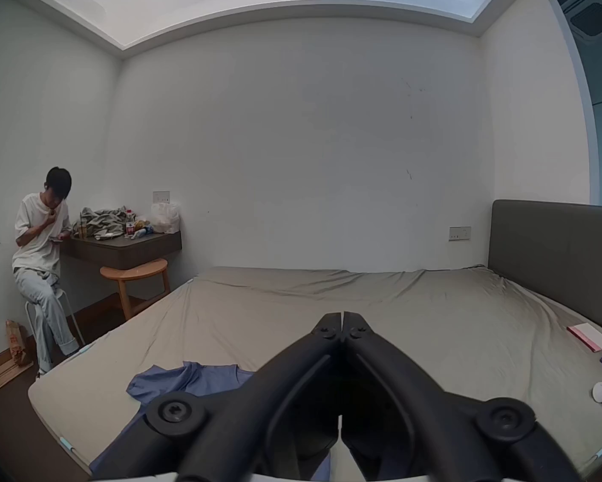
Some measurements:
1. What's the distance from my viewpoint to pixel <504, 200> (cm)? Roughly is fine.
116
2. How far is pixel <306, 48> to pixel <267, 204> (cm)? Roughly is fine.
114
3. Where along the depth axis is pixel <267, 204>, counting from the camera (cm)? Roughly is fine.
157
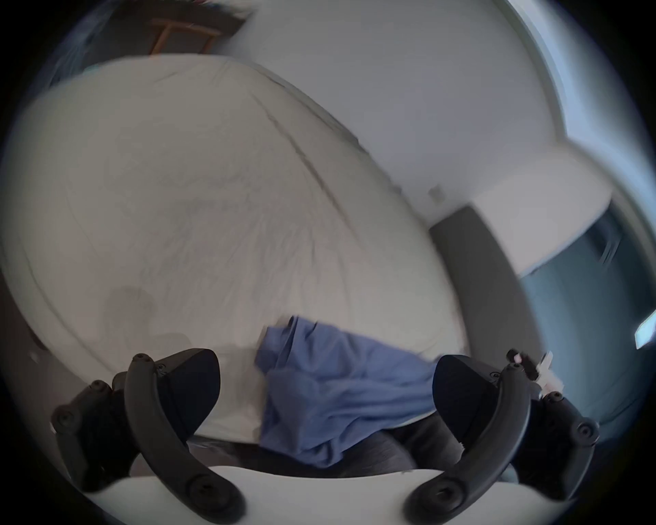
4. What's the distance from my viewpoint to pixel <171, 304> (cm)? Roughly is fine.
13
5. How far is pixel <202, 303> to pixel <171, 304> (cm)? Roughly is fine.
3
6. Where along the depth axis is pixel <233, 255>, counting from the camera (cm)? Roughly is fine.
20
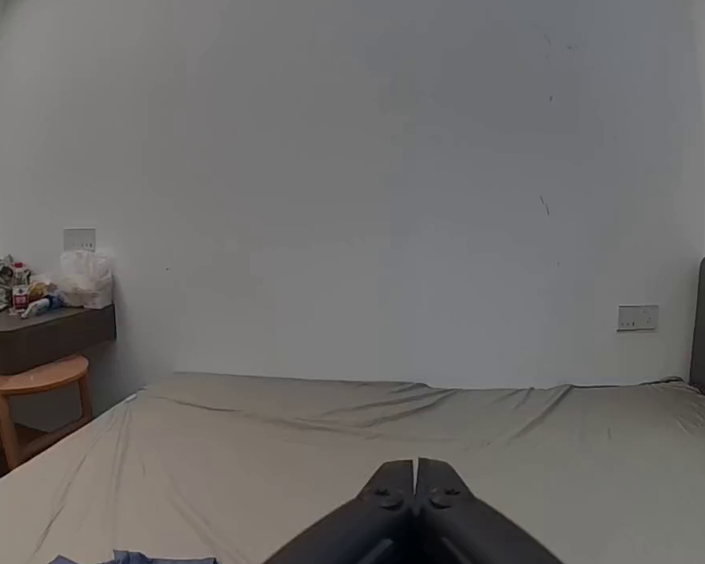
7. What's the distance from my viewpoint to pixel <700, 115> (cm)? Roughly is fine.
133
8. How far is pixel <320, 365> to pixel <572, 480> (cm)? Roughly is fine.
96
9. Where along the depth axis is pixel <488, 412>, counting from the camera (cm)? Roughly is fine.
129
